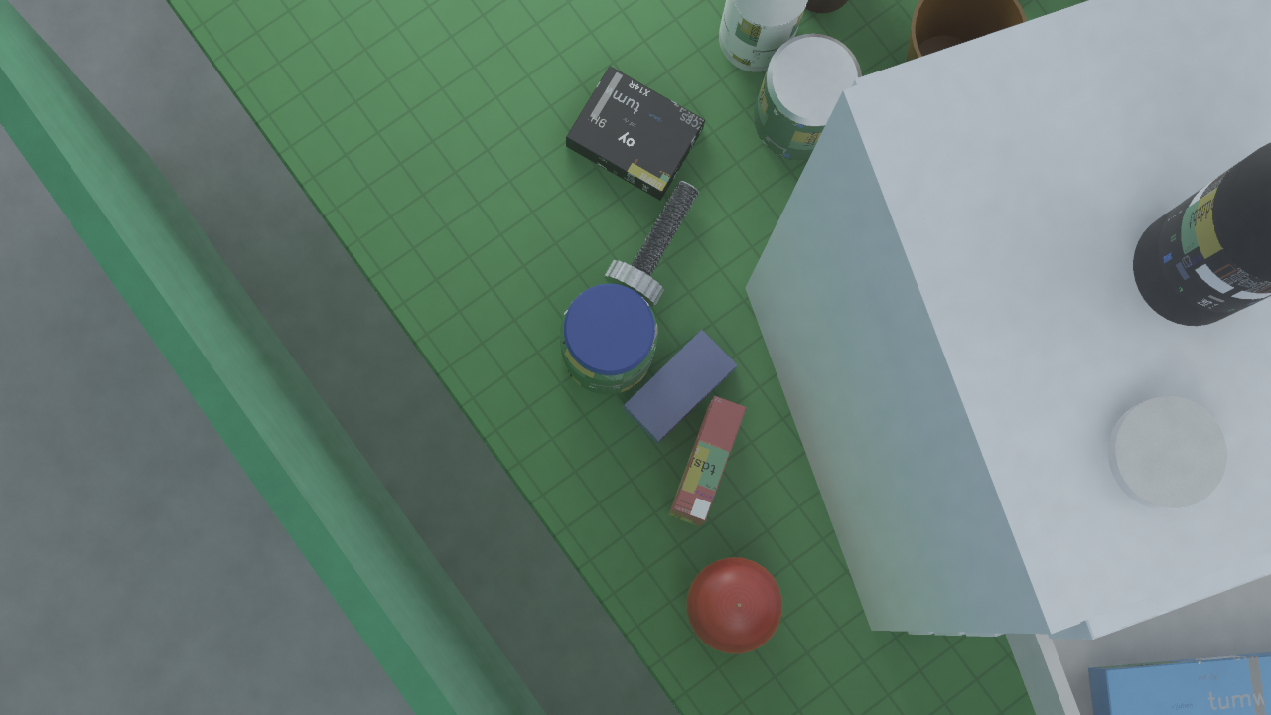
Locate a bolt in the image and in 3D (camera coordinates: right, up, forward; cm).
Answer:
(653, 247), at (1.5, 8.8, 142.7)

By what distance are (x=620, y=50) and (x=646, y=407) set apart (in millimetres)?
303

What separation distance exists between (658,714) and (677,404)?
0.730m

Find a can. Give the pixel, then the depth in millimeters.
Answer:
(802, 92), 1367 millimeters

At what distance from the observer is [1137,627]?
3.572 feet

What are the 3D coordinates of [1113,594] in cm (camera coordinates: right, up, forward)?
(23.7, -11.7, 88.3)

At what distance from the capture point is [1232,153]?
91.8cm

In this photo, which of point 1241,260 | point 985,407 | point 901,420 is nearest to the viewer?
point 1241,260

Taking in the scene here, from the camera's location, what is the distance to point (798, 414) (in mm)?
1406

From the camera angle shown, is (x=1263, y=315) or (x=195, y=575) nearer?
(x=1263, y=315)

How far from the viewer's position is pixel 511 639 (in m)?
2.052

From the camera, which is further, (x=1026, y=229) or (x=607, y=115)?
(x=607, y=115)

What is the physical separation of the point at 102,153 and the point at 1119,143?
2.789 feet

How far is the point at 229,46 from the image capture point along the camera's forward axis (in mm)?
1471

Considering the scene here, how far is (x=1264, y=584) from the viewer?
3.593ft

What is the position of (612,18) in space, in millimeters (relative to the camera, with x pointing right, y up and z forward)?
(-19, 282, 1485)

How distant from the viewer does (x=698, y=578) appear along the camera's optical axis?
1.373 metres

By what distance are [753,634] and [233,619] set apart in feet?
2.914

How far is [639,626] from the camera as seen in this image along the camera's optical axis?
4.632ft
